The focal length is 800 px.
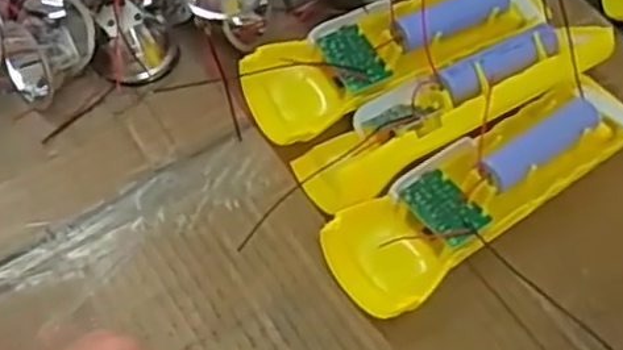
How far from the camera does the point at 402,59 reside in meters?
0.391

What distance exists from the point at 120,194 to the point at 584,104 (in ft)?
0.699

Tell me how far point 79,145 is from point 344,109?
0.128m

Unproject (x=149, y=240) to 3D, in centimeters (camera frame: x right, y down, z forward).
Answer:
(-7.4, 3.0, 36.2)

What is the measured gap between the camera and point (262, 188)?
380 mm

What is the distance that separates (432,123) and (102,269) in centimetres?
16.1

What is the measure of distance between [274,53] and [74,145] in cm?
10.6

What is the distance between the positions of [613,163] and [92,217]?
0.241 meters

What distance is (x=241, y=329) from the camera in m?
0.341

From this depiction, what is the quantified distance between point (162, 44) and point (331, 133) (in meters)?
0.104

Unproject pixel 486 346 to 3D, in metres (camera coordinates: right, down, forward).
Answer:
(0.073, 0.072, 0.339)

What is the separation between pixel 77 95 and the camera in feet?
1.289

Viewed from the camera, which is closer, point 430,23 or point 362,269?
point 362,269

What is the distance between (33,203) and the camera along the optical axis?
0.360 m

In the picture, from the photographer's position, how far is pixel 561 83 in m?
0.379

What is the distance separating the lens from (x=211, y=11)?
37.6 centimetres

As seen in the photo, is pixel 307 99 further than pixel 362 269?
Yes

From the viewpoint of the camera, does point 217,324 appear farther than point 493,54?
No

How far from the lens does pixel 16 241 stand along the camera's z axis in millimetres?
351

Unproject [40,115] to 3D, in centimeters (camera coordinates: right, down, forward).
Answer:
(-13.3, -3.0, 38.5)

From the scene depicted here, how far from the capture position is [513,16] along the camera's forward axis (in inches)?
16.11
